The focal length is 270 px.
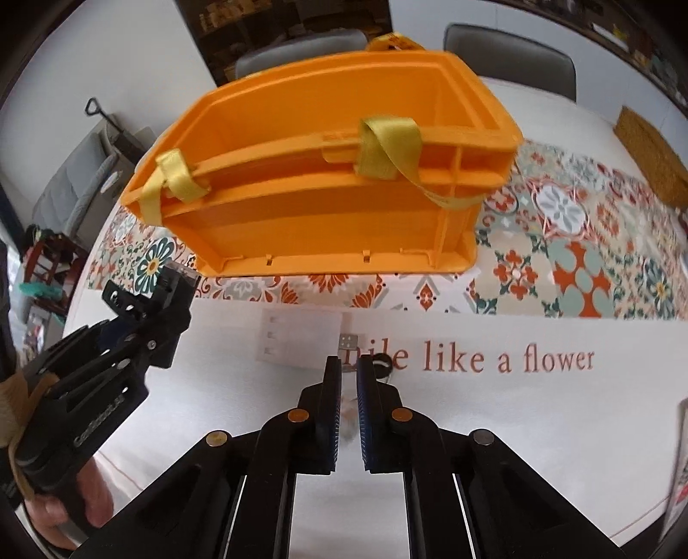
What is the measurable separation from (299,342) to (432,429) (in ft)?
0.527

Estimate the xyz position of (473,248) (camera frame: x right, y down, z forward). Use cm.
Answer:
(11.2, -4.2, 21.6)

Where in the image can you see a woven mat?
(649, 155)

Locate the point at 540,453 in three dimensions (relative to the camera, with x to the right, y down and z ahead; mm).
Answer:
(165, 135, 152)

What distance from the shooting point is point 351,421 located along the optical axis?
19.7 cm

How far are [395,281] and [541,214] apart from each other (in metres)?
0.200

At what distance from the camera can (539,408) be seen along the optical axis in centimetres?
16.9

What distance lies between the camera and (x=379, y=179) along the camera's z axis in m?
0.134

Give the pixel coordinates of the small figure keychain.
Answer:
[349,419]

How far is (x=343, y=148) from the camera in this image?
4.56 inches

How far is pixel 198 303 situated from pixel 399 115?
0.312 m

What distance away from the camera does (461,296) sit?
22.1 cm

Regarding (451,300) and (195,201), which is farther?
(451,300)

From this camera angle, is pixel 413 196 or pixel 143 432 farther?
pixel 143 432

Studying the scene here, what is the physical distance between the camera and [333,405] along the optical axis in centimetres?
8.2

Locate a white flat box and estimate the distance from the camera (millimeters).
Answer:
(301, 338), 215 millimeters

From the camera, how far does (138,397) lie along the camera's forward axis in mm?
81

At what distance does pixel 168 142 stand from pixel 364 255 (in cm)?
22.9

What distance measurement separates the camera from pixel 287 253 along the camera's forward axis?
0.244 metres

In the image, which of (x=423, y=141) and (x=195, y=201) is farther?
(x=195, y=201)
